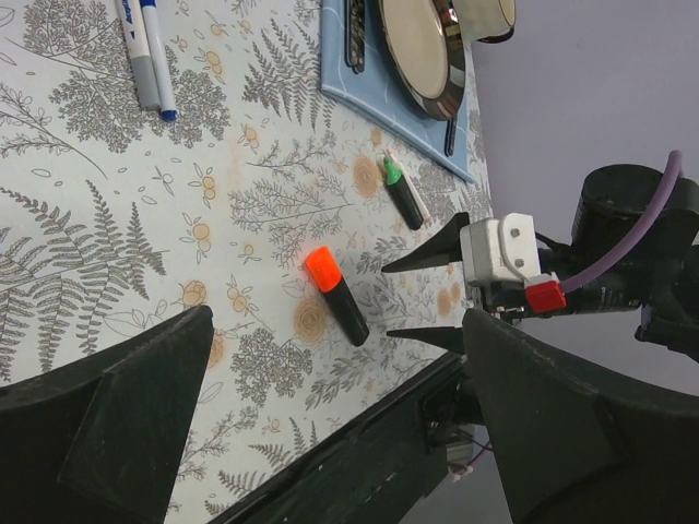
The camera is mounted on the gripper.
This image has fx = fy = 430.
Q: Is the green-capped black pen located at [401, 191] nearer than 30 centimetres to the camera or not? True or false?
A: false
Q: distance from camera to the surface at [647, 412]? [cm]
A: about 6.2 centimetres
Q: I need the depth offset of the surface at [328, 334] relative to the surface at [85, 403], please. [cm]
A: about 31.9 centimetres
